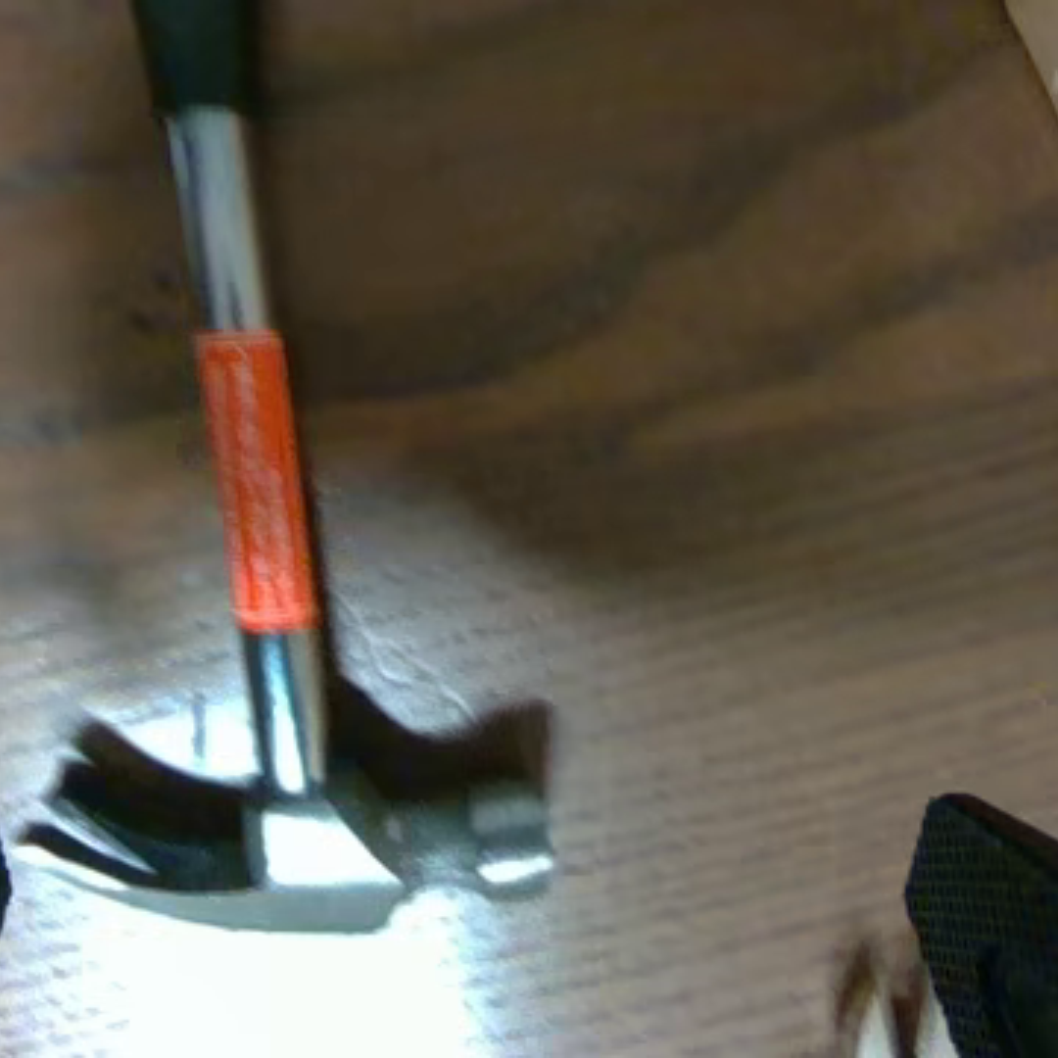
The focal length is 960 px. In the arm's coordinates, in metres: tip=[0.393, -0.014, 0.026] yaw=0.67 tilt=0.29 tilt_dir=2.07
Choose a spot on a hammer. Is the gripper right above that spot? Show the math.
Hammer: at (298, 853)
Spot straight below the gripper: (436, 739)
Offset right in the image ≈ -0.018 m
Offset up in the image ≈ -0.011 m
Image right, in the arm's axes = (cos(yaw), sin(yaw)) = (cos(0.67), sin(0.67)) = (0.784, 0.621)
Image up, in the arm's axes = (-sin(yaw), cos(yaw)) = (-0.621, 0.784)
Move = offset right * image right + offset up * image up = -0.018 * (0.784, 0.621) + (-0.011) * (-0.621, 0.784) = (-0.007, -0.020) m
Target = tip + move = (0.393, -0.014) + (-0.007, -0.020) = (0.386, -0.034) m
Distance to move = sqrt((-0.007)^2 + (-0.020)^2) = 0.021 m
Lined up (within 0.02 m)? 0.021 >= 0.02, so no
